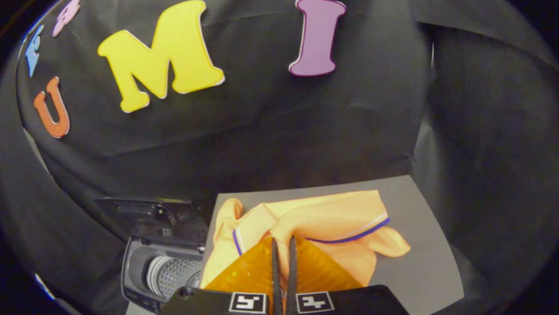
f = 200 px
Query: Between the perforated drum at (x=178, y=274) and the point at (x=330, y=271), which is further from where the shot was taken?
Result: The perforated drum at (x=178, y=274).
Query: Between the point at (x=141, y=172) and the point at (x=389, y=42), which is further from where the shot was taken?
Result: The point at (x=141, y=172).
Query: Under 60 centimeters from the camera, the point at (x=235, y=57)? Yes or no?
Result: Yes.
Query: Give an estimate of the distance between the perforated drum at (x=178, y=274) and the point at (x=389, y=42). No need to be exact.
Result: 95 centimeters.
